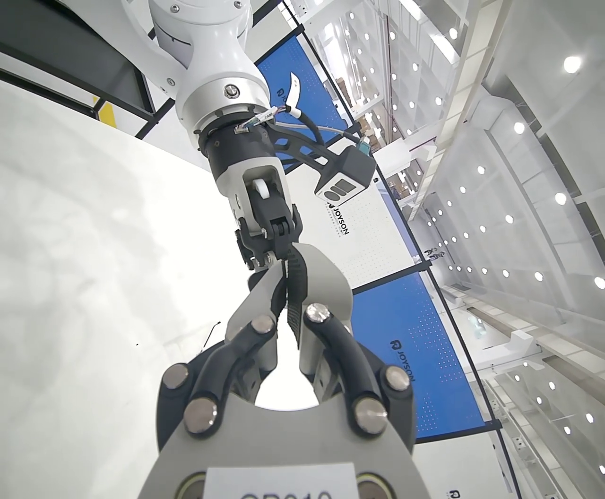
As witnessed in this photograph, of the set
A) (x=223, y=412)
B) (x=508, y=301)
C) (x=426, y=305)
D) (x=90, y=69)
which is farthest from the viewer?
(x=508, y=301)

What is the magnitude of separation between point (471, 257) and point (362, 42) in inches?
188.25

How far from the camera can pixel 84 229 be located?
277 millimetres

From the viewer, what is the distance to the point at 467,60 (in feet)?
8.411

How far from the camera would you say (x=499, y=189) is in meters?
3.494

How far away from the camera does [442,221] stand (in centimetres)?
503.6

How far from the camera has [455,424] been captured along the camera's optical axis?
159.6cm

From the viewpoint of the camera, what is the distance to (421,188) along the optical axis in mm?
4421

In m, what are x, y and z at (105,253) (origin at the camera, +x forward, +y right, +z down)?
(0.289, -0.246, 0.020)

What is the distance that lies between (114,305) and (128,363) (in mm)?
71

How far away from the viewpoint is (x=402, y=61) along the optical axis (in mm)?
3681

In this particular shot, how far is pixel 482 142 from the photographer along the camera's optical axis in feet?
11.105

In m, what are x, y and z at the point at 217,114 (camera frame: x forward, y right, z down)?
(0.220, -0.078, -0.118)

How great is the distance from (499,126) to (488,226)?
181.2cm

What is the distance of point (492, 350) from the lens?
3591 millimetres

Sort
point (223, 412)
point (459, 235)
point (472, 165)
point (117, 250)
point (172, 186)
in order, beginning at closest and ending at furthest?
point (223, 412) → point (117, 250) → point (172, 186) → point (472, 165) → point (459, 235)

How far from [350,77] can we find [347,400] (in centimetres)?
526.0

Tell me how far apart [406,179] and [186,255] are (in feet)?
15.975

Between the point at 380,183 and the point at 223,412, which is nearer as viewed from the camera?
the point at 223,412

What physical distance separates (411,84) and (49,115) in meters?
4.771

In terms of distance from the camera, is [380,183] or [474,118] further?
[474,118]

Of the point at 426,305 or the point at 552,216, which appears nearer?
the point at 426,305

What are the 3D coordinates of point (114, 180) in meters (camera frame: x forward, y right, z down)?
(0.335, -0.272, -0.085)
